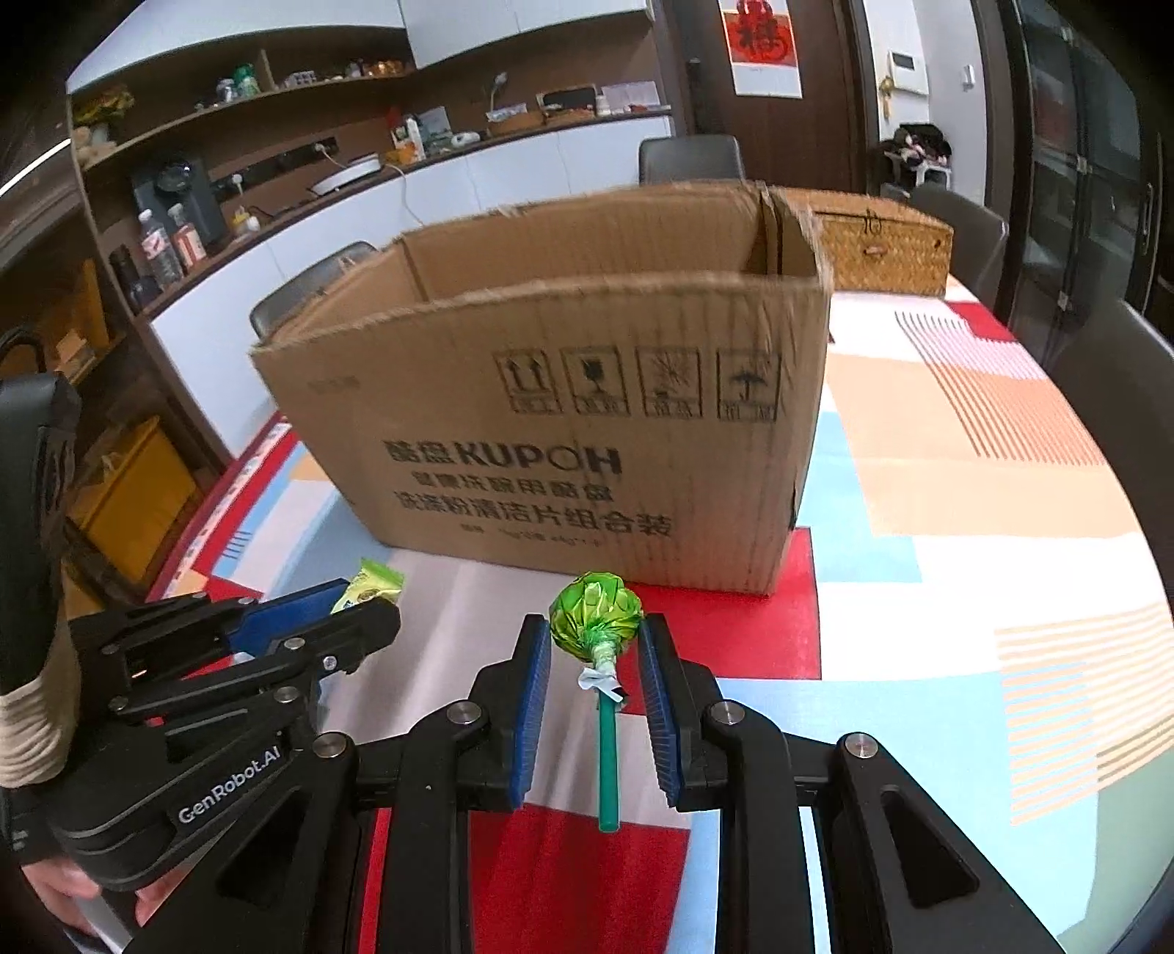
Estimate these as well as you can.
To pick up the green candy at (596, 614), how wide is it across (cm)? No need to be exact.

2 centimeters.

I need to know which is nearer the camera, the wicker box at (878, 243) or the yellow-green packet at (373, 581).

The yellow-green packet.

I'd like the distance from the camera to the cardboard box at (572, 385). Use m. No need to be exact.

0.13 meters.

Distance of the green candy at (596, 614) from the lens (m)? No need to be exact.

0.11 meters.

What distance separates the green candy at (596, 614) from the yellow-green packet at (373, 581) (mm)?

100 millimeters.

